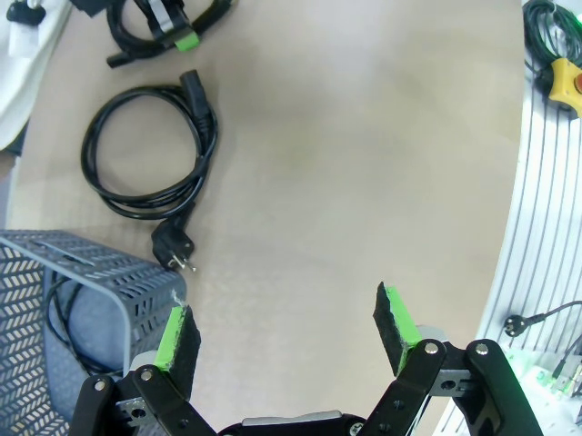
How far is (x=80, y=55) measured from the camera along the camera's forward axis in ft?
1.057

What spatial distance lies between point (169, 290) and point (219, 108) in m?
0.182

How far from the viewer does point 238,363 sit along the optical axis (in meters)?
0.320

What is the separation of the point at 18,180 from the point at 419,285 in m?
0.514

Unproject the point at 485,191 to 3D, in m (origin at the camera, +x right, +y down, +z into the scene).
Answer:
(0.194, -0.032, 0.293)

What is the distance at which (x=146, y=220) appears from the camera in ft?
1.016

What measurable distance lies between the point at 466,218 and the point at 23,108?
1.831 feet

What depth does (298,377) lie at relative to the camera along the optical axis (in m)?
0.315

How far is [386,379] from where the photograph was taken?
30.9cm

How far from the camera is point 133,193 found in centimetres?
32.2

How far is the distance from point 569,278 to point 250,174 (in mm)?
547

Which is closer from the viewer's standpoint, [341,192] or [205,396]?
[341,192]

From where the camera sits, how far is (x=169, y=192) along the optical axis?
300 millimetres

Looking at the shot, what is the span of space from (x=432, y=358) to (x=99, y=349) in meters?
0.383

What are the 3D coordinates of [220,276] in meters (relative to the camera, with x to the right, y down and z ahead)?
(-0.071, 0.053, 0.317)

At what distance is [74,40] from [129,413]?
1.494 ft

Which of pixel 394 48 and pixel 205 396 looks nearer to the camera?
pixel 394 48

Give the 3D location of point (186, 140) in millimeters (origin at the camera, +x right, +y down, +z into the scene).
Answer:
(-106, -83, 315)

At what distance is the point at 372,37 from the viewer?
294mm

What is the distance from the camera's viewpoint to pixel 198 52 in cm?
31.0

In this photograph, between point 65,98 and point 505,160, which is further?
point 65,98
